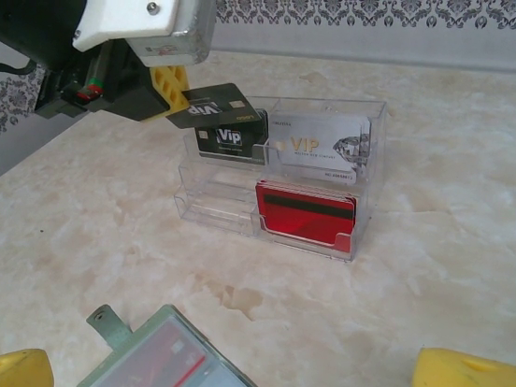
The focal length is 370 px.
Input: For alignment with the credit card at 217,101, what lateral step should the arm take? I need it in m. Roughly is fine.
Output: 0.01 metres to the left
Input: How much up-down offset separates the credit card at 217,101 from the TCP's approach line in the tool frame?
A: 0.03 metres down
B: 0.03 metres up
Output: B
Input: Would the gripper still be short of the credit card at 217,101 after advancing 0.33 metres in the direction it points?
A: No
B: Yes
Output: A
